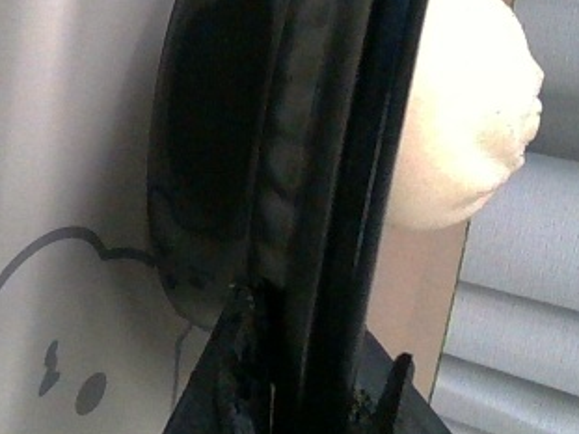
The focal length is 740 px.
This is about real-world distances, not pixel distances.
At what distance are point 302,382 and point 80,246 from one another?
2.87 inches

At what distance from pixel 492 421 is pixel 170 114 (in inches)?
11.04

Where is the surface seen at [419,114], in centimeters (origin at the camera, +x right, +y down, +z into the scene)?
(2.3, -1.8, 13.4)

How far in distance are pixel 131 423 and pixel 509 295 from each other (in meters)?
0.228

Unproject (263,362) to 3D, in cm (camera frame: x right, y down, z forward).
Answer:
(-0.3, 1.6, 8.2)

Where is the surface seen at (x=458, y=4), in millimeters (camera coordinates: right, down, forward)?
(31, -39, 136)

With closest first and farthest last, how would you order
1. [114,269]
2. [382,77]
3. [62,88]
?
[382,77]
[62,88]
[114,269]

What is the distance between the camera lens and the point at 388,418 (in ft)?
0.247

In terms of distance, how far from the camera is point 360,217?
0.068 metres

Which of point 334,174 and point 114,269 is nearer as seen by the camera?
point 334,174

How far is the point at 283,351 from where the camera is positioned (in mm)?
79

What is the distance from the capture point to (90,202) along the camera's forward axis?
0.132m

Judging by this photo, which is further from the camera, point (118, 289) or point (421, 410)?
point (118, 289)

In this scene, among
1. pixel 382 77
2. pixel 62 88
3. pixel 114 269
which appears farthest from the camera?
pixel 114 269

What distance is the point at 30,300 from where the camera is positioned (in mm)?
123

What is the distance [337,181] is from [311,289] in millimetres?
11

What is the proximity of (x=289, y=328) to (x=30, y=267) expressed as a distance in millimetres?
61

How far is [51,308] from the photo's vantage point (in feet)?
0.427

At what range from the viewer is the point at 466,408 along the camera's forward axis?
0.366 meters

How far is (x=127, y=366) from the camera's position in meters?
0.163

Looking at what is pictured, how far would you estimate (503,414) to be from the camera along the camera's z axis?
355mm

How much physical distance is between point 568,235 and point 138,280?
9.33 inches
